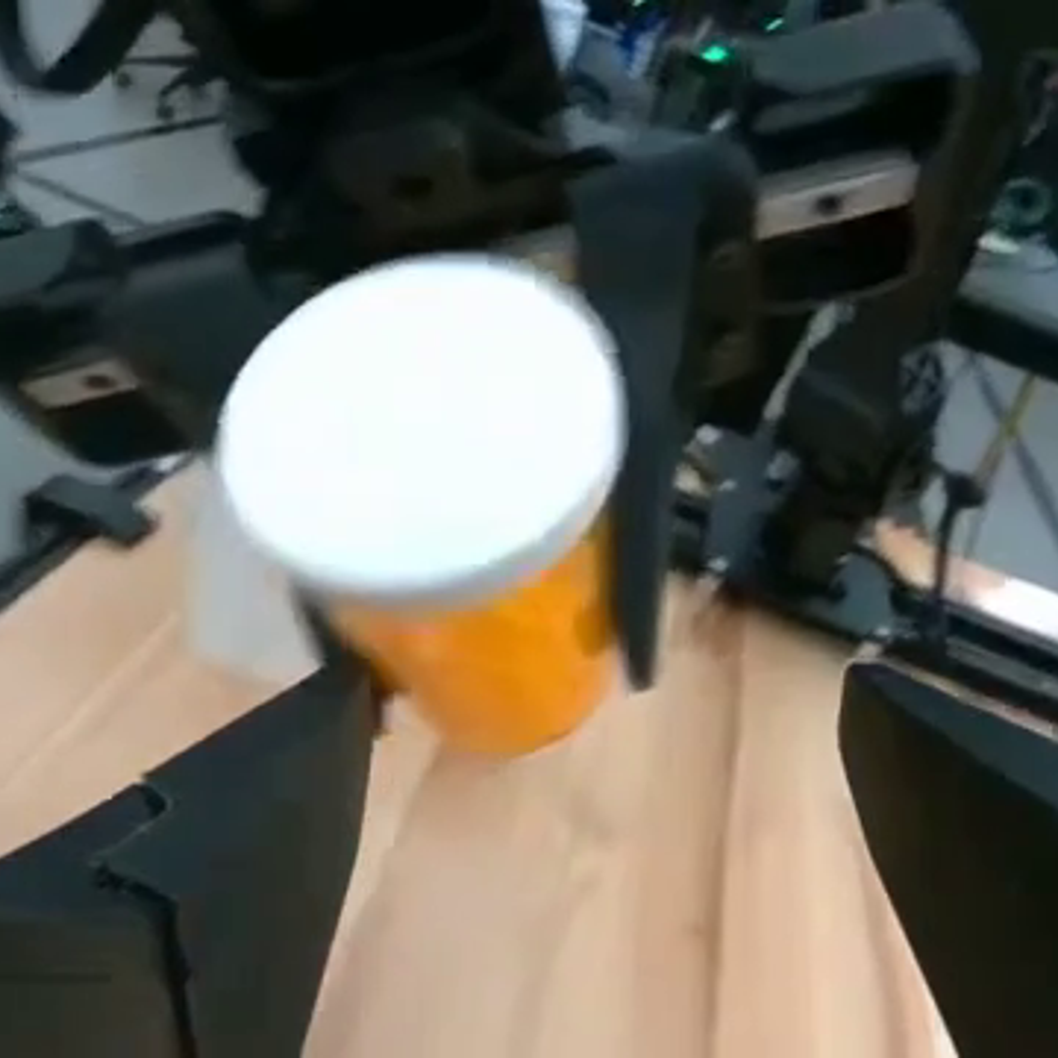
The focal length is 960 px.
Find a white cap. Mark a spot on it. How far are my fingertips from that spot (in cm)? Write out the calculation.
Where the fingertips would meet: at (622, 700), depth ≈ 10.9 cm
White cap: at (421, 442), depth ≈ 10.7 cm
Ahead = object depth − fingertip depth = 10.7 − 10.9 = -0.2 cm
Right of the fingertips ≈ -2.3 cm
Down from the fingertips ≈ -2.9 cm
Total distance = √(ahead² + right² + down²) = √((-0.2)² + (-2.3)² + (-2.9)²) = 3.7 cm
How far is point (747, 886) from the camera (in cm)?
41.7
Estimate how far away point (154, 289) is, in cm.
16.3
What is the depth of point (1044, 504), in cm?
308.8
